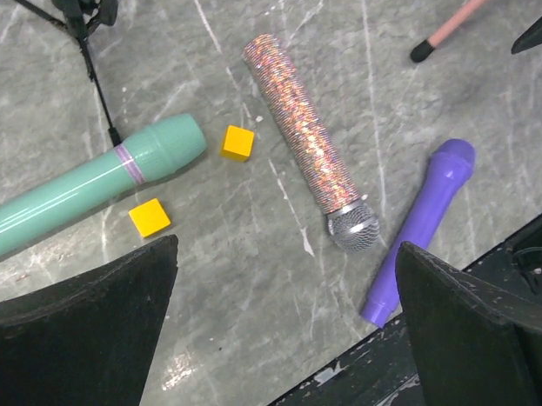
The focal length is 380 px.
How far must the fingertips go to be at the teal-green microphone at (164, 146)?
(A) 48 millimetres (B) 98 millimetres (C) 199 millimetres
C
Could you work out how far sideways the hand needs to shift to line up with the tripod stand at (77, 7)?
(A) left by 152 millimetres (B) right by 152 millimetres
A
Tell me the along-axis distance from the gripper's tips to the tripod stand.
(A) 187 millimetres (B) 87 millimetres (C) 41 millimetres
A
